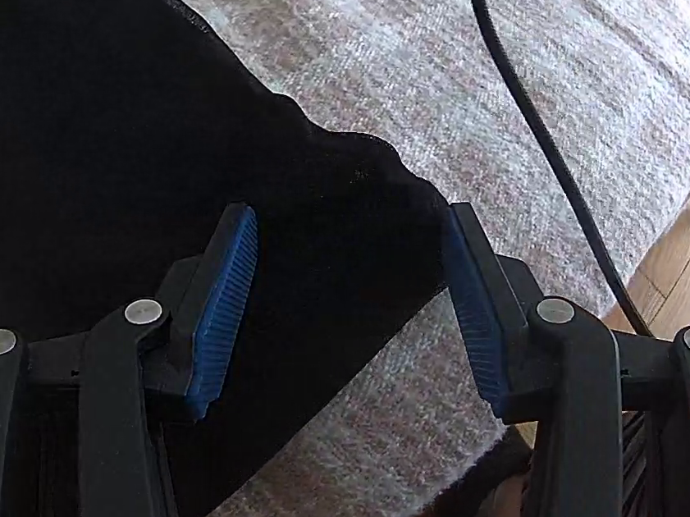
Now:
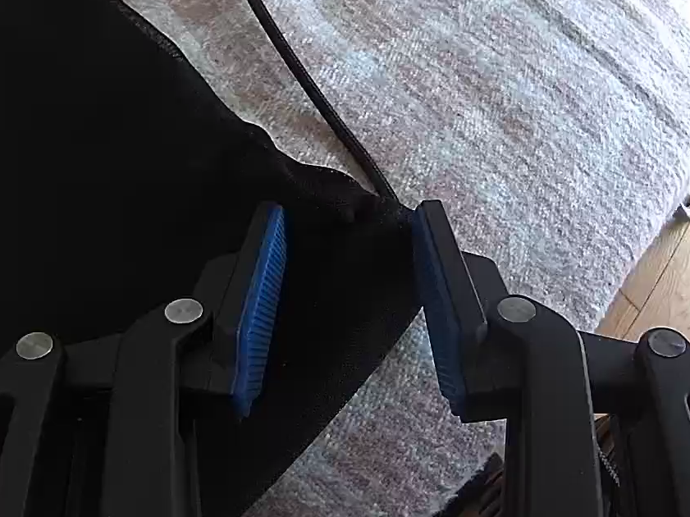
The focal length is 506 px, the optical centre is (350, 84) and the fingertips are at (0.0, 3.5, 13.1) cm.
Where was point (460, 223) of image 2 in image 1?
[482, 191]
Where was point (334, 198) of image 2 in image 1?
[358, 162]
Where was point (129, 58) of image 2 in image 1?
[160, 31]
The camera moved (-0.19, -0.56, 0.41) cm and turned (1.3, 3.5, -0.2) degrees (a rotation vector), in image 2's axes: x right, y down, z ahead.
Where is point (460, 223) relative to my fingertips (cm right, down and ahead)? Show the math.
In image 1: (482, 191)
Lens distortion: too large to triangulate
Depth ≈ 14.2 cm
Right of the camera ≈ 3.2 cm
Down from the camera ≈ 4.1 cm
Offset = (right, down, depth) − fingertips = (3.2, 4.1, 14.2) − (0.0, 3.5, 13.1) = (3.2, 0.6, 1.1) cm
Between the fingers? maybe
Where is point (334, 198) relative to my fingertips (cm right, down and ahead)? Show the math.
In image 1: (358, 162)
Lens distortion: too large to triangulate
Depth ≈ 12.9 cm
Right of the camera = (x − centre x) × depth ÷ focal length = (334 − 350) × 12.9 ÷ 506 = -0.4 cm
Down from the camera = (y − centre y) × depth ÷ focal length = (198 − 84) × 12.9 ÷ 506 = 2.9 cm
Offset = (right, down, depth) − fingertips = (-0.4, 2.9, 12.9) − (0.0, 3.5, 13.1) = (-0.4, -0.6, -0.2) cm
Between the fingers? yes
